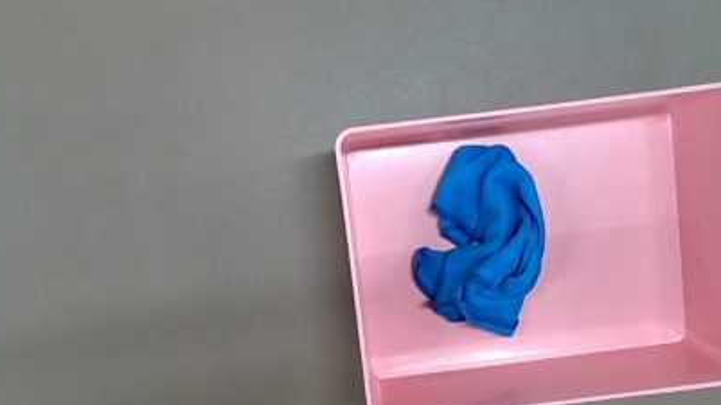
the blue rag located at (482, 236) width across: 9.5 centimetres
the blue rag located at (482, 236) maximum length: 15.7 centimetres
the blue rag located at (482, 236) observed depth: 61.3 centimetres
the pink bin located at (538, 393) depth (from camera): 58.7 centimetres
